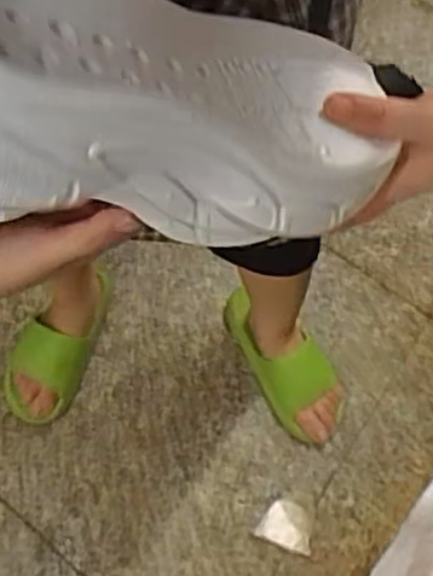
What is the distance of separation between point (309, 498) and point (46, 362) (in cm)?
40.9

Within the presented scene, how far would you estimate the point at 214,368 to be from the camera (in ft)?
4.04

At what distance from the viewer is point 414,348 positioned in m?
1.28

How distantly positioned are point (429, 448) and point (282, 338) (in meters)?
0.28

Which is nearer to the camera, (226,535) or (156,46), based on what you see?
(156,46)

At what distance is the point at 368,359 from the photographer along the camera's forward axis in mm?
1261

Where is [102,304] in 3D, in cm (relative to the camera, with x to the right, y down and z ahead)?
(-17.8, 2.2, 122.9)

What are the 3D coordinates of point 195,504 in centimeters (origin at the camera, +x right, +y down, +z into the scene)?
(-3.2, 28.9, 115.6)

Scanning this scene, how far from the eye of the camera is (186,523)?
1148 millimetres

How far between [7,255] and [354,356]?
2.926 feet

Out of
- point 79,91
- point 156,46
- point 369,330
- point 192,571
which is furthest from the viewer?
point 369,330

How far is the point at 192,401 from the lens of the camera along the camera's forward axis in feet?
3.97

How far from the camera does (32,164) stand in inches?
9.52

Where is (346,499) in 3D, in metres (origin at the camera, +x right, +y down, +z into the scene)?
(0.177, 0.283, 1.173)

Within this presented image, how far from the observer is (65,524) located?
1.13m

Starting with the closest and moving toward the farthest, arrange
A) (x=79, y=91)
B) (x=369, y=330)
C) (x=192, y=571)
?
(x=79, y=91) < (x=192, y=571) < (x=369, y=330)

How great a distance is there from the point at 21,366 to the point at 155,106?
0.91 meters

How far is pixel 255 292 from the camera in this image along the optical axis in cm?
106.9

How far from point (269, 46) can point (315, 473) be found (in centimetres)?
88.6

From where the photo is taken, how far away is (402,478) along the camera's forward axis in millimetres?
1198

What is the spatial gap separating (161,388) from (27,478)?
0.22 meters

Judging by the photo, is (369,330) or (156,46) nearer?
(156,46)
